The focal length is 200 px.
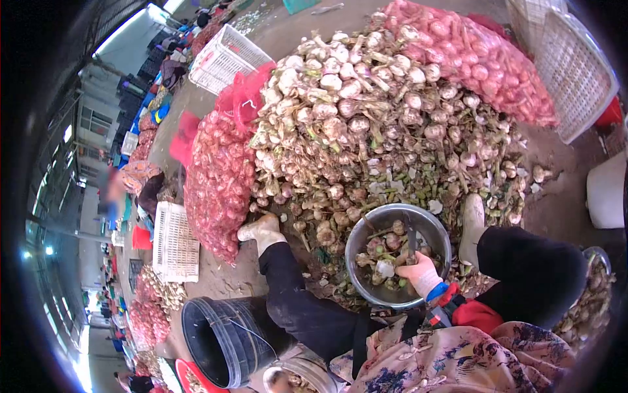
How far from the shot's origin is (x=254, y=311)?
0.632 metres

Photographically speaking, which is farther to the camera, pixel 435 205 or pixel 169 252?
pixel 169 252

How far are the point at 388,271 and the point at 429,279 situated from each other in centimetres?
21.1

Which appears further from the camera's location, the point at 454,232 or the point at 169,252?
the point at 169,252

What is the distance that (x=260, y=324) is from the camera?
1.957ft

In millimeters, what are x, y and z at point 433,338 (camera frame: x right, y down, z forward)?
(181, 243, 270)

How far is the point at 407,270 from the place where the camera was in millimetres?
412

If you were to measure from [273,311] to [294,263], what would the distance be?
0.659 feet

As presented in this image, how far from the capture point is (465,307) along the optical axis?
11.24 inches

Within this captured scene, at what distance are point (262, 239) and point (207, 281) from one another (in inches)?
28.93

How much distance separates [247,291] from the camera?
3.098 ft

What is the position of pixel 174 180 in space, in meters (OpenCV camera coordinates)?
(-1.719, -0.233, 1.703)

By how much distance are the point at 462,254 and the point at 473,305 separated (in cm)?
29.8

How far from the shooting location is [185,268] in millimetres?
1051

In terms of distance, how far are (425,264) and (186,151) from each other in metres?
1.413

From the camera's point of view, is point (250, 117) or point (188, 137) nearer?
point (250, 117)

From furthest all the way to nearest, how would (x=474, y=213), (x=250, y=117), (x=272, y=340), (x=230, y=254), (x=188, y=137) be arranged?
(x=188, y=137) → (x=230, y=254) → (x=250, y=117) → (x=272, y=340) → (x=474, y=213)

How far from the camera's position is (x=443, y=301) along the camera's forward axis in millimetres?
324

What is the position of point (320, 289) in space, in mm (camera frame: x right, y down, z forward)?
(-49, 359, 779)

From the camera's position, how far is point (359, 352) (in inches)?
14.02

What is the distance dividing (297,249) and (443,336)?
670 millimetres

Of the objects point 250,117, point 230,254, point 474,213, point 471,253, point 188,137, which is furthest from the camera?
point 188,137

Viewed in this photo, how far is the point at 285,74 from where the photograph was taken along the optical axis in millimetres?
399
